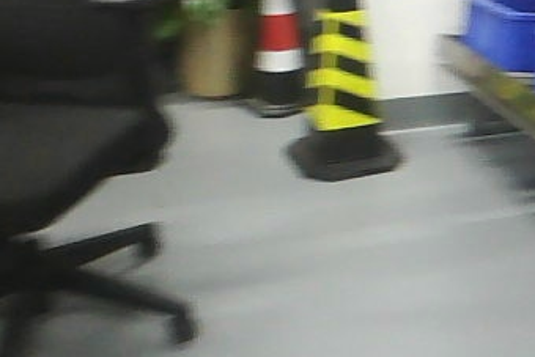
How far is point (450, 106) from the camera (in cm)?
264.3
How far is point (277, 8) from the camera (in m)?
2.760
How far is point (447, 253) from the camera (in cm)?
192.7
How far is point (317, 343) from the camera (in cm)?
158.5
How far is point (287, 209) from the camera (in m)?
2.105
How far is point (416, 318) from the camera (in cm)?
164.6
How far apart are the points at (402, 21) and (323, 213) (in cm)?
75.4
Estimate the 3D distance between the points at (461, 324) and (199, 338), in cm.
54.4
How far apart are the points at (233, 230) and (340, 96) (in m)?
0.541
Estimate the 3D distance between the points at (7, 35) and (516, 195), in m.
1.342
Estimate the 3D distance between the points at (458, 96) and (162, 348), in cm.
143.8
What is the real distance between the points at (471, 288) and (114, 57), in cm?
92.1
